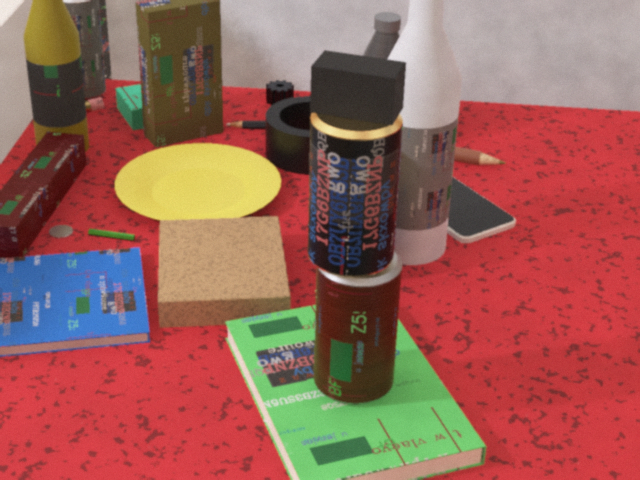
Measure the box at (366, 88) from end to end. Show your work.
True size ≈ 6.5 cm
Edge pixels: (311, 80), (403, 94)
Size in pixels = √((403 − 311)² + (94 − 80)²) = 93 px
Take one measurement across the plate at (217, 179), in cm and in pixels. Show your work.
True size ≈ 17.8 cm
Edge pixels: (115, 183), (280, 178)
Size in pixels = √((280 − 115)² + (183 − 178)²) = 165 px
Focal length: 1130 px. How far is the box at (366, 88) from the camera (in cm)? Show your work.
Depth = focal length × true size / size in pixels = 1130 × 6.5 / 93 = 79.0 cm
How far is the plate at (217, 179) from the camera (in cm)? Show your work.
Depth = focal length × true size / size in pixels = 1130 × 17.8 / 165 = 121.9 cm
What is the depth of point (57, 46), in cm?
122.6
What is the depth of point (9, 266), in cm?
108.4
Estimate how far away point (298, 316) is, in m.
1.013
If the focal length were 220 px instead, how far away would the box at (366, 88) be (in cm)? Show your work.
Depth = focal length × true size / size in pixels = 220 × 6.5 / 93 = 15.4 cm
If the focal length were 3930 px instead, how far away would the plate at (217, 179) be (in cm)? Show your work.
Depth = focal length × true size / size in pixels = 3930 × 17.8 / 165 = 424.0 cm
